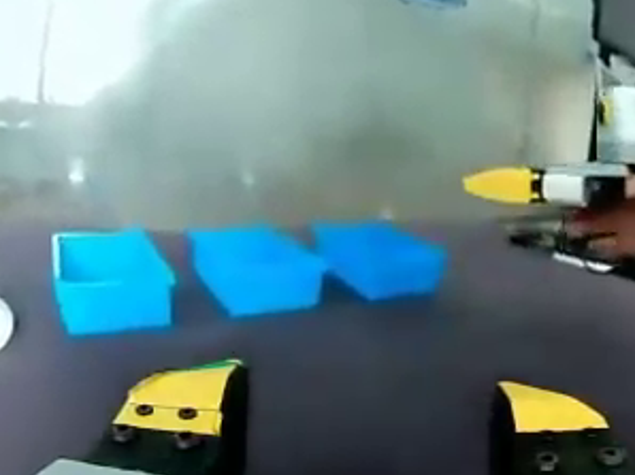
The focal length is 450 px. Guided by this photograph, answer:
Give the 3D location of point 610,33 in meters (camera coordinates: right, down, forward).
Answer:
(0.539, -0.368, 0.644)

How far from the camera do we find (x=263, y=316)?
479 mm

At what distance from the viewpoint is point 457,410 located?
13.01 inches

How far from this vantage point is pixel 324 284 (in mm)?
585

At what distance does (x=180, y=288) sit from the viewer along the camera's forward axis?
52.3 centimetres

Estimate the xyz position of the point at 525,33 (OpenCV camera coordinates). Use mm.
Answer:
(565, -554, 1052)

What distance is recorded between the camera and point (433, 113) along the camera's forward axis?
3.196ft

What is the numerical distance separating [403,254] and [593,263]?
375 millimetres

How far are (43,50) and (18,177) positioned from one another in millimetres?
205

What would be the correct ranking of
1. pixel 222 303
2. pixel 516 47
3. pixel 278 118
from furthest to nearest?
pixel 516 47 → pixel 278 118 → pixel 222 303

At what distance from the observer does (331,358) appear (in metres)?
0.405

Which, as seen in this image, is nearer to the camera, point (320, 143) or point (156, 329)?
point (156, 329)

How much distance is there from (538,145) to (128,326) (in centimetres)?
119.8

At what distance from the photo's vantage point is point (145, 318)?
0.411m

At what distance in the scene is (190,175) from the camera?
758 millimetres

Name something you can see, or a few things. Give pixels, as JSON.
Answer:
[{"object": "frosted glass wall", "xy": [273, 50]}]

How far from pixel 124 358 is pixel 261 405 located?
5.05 inches

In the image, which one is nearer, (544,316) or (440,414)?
(440,414)
